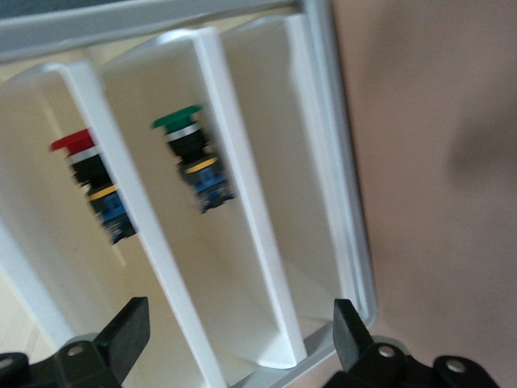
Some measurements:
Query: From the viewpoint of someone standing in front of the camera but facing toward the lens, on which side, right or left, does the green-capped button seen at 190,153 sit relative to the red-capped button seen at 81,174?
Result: Left
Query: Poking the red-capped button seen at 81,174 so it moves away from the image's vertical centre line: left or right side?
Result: Right
